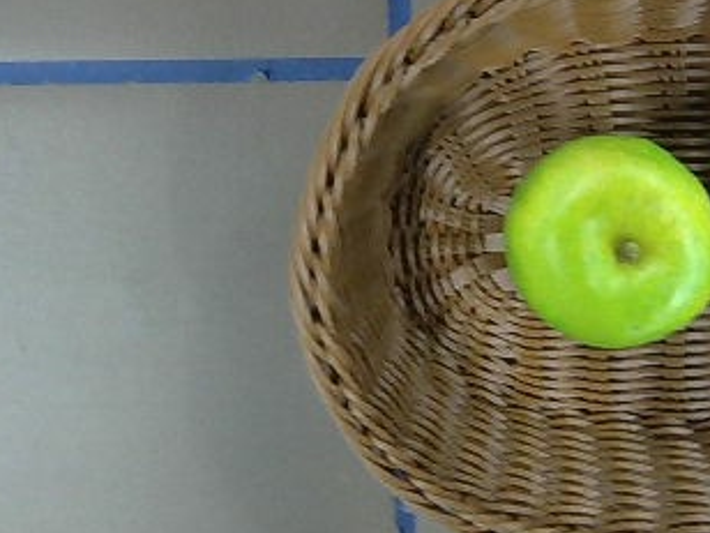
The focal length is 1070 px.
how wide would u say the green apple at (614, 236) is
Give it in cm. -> 7.9 centimeters.
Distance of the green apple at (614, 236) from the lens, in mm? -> 386 millimeters.
